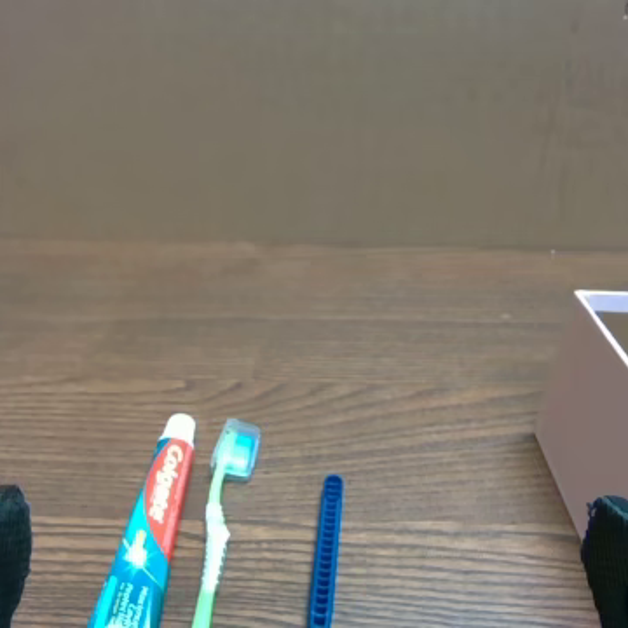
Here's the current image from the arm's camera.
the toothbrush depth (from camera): 0.334 m
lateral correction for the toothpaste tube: 0.078 m to the left
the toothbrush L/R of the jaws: Left
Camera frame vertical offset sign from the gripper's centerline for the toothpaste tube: Down
